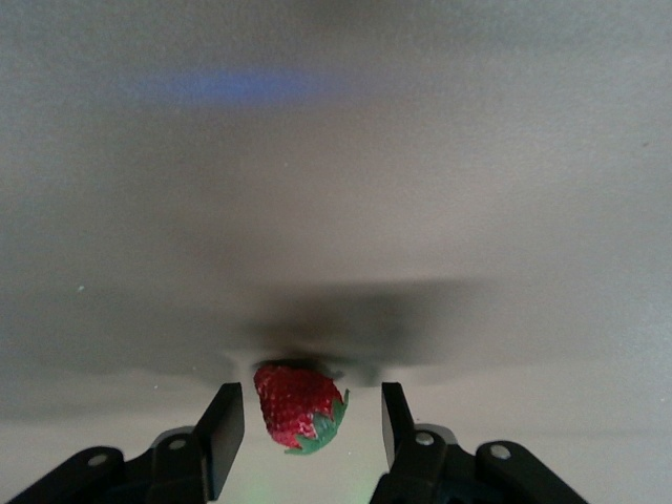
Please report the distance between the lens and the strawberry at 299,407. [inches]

About 5.8 inches from the camera.

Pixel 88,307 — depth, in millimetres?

The camera is 142 millimetres from pixel 88,307.

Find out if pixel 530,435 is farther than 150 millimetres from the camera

Yep

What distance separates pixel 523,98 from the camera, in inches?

Approximately 3.8 inches.

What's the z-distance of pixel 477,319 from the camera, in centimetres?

Its depth is about 14.9 centimetres.

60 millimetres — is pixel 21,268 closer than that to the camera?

Nope

